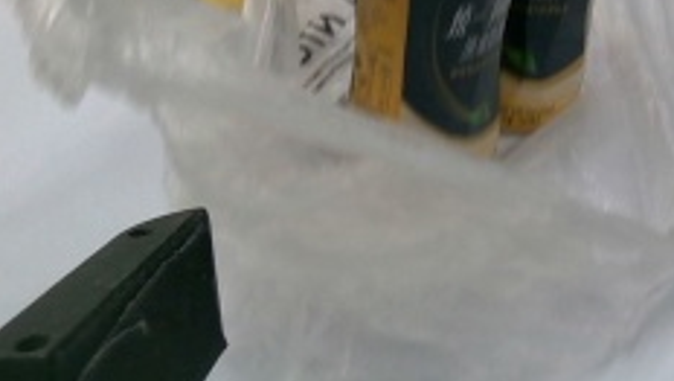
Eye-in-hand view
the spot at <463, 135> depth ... 22.3cm
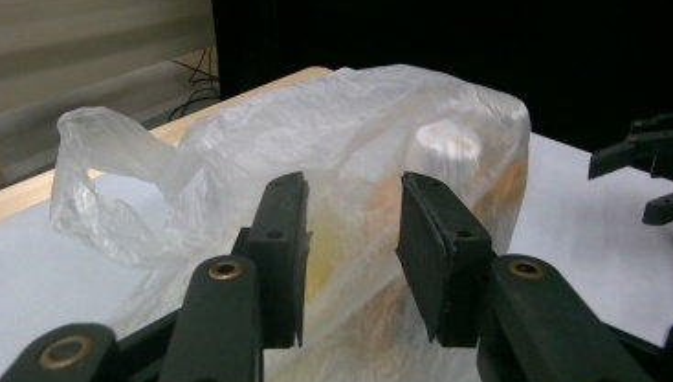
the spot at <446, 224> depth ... 8.2cm
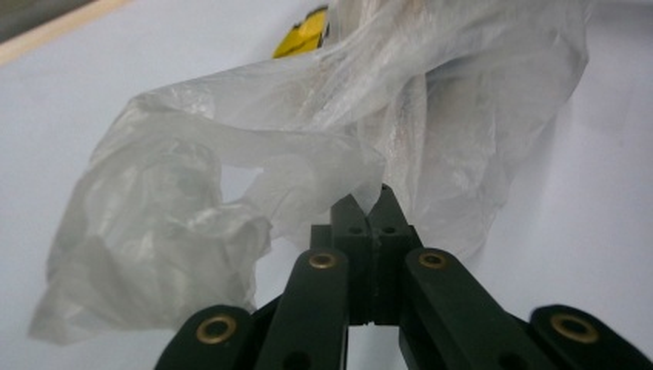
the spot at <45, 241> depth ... 18.8cm
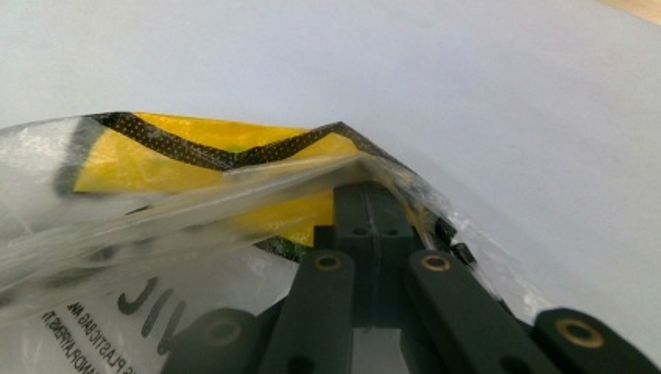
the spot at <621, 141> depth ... 11.9cm
